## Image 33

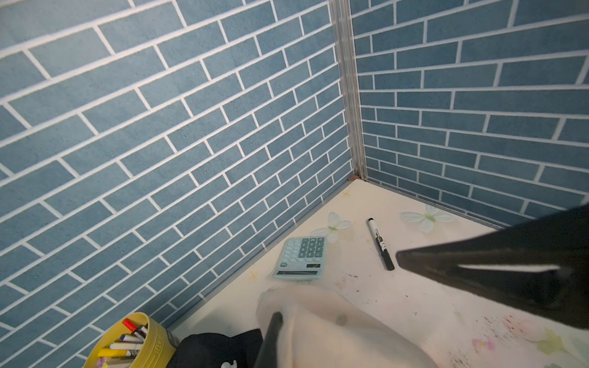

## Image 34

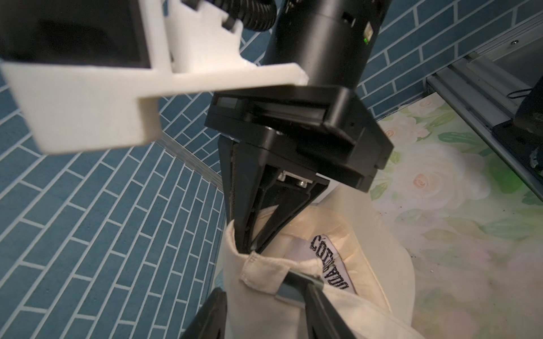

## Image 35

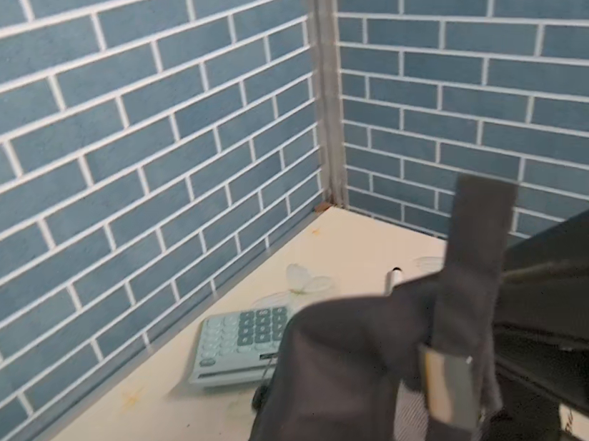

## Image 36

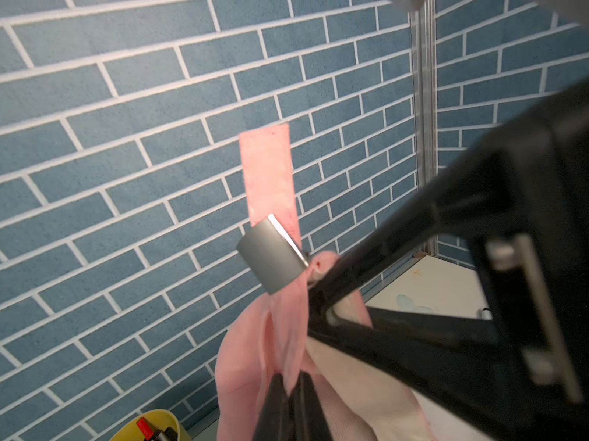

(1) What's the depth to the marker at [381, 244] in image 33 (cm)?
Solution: The marker at [381, 244] in image 33 sits about 49.1 cm away.
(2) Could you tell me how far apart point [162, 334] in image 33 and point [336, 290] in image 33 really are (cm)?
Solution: The distance is about 35.1 cm.
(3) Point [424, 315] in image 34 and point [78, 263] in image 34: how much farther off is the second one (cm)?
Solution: It's 13.0 cm farther away.
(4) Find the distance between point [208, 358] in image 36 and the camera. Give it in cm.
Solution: Roughly 45.3 cm.
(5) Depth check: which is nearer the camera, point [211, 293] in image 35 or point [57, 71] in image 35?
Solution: I'd say point [57, 71] in image 35.
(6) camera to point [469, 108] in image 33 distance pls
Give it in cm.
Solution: The depth is 41.4 cm.
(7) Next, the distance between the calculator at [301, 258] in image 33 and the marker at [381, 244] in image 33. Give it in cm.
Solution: The distance is about 19.5 cm.
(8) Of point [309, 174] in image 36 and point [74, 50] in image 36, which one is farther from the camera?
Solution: Point [309, 174] in image 36 is deeper.
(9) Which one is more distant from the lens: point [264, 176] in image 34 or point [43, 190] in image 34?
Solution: That's point [43, 190] in image 34.
